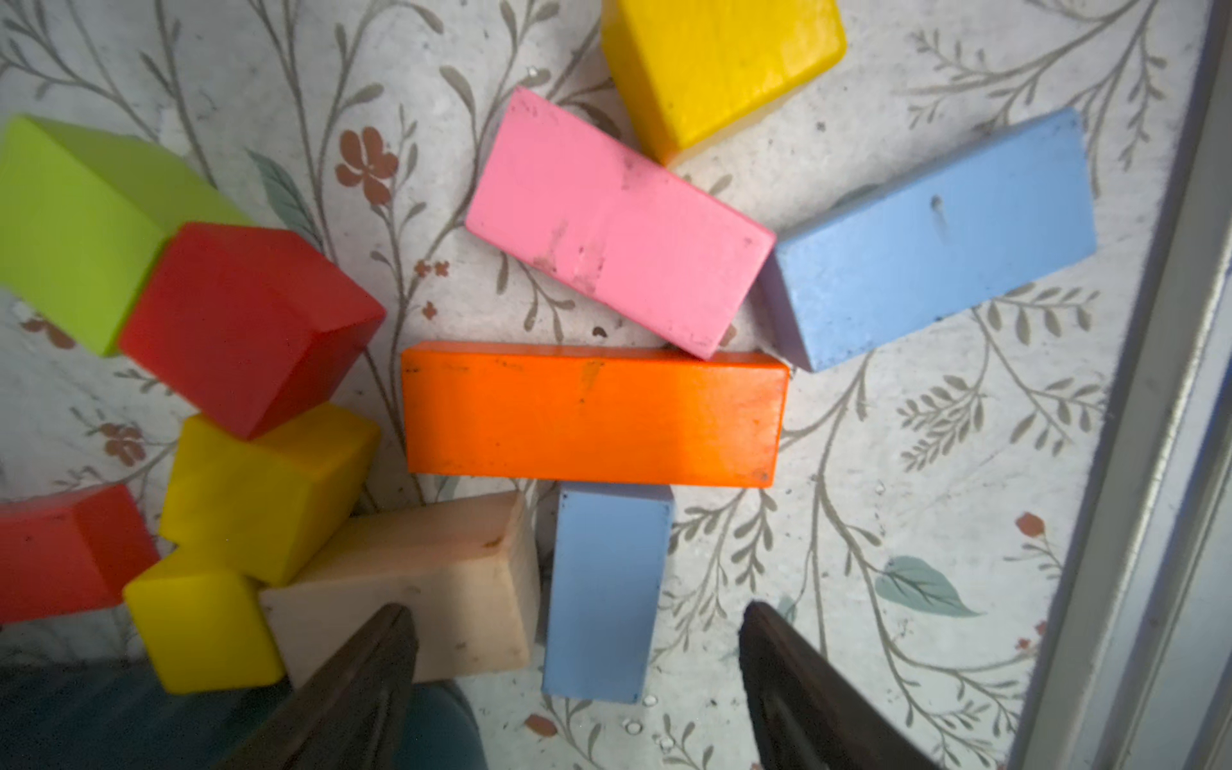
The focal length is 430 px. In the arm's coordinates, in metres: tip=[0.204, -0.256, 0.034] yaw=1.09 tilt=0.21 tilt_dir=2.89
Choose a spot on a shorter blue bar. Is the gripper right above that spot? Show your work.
Shorter blue bar: pixel (606, 585)
Spot straight below the gripper: (589, 570)
Gap right in the picture ~ 0.005 m
Gap up in the picture ~ -0.004 m
Picture right, in the arm's axes = (cos(yaw), sin(yaw)) = (cos(1.09), sin(1.09)) = (0.462, 0.887)
Picture up, in the arm's axes = (-sin(yaw), cos(yaw)) = (-0.887, 0.462)
Move = gap right * picture right + gap up * picture up = 0.005 * (0.462, 0.887) + (-0.004) * (-0.887, 0.462) = (0.006, 0.003) m
New position = tip + move = (0.204, -0.256) + (0.006, 0.003) = (0.210, -0.253) m
Length of the move = sqrt(0.006**2 + 0.003**2) = 0.007 m
Lined up (within 0.02 m)? 0.007 < 0.02, so yes
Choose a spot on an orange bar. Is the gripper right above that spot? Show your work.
Orange bar: pixel (592, 414)
Spot straight below the gripper: (589, 570)
Gap right in the picture ~ 0.002 m
Gap up in the picture ~ 0.040 m
Picture right, in the arm's axes = (cos(yaw), sin(yaw)) = (cos(1.09), sin(1.09)) = (0.462, 0.887)
Picture up, in the arm's axes = (-sin(yaw), cos(yaw)) = (-0.887, 0.462)
Move = gap right * picture right + gap up * picture up = 0.002 * (0.462, 0.887) + 0.040 * (-0.887, 0.462) = (-0.035, 0.020) m
New position = tip + move = (0.204, -0.256) + (-0.035, 0.020) = (0.169, -0.236) m
Length of the move = sqrt((-0.035)**2 + 0.020**2) = 0.040 m
Lined up (within 0.02 m)? 0.040 >= 0.02, so no
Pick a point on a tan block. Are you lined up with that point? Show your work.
Tan block: pixel (426, 580)
Spot straight below the gripper: (589, 570)
Gap right in the picture ~ -0.034 m
Gap up in the picture ~ 0.011 m, ignoring height (the point only appears below the landing spot because of the viewpoint)
Picture right, in the arm's axes = (cos(yaw), sin(yaw)) = (cos(1.09), sin(1.09)) = (0.462, 0.887)
Picture up, in the arm's axes = (-sin(yaw), cos(yaw)) = (-0.887, 0.462)
Move = gap right * picture right + gap up * picture up = -0.034 * (0.462, 0.887) + 0.011 * (-0.887, 0.462) = (-0.025, -0.025) m
New position = tip + move = (0.204, -0.256) + (-0.025, -0.025) = (0.179, -0.281) m
Length of the move = sqrt((-0.025)**2 + (-0.025)**2) = 0.035 m
Lined up (within 0.02 m)? 0.035 >= 0.02, so no
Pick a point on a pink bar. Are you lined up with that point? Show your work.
Pink bar: pixel (614, 225)
Spot straight below the gripper: (589, 570)
Gap right in the picture ~ 0.006 m
Gap up in the picture ~ 0.080 m
Picture right, in the arm's axes = (cos(yaw), sin(yaw)) = (cos(1.09), sin(1.09)) = (0.462, 0.887)
Picture up, in the arm's axes = (-sin(yaw), cos(yaw)) = (-0.887, 0.462)
Move = gap right * picture right + gap up * picture up = 0.006 * (0.462, 0.887) + 0.080 * (-0.887, 0.462) = (-0.068, 0.042) m
New position = tip + move = (0.204, -0.256) + (-0.068, 0.042) = (0.136, -0.214) m
Length of the move = sqrt((-0.068)**2 + 0.042**2) = 0.080 m
Lined up (within 0.02 m)? 0.080 >= 0.02, so no
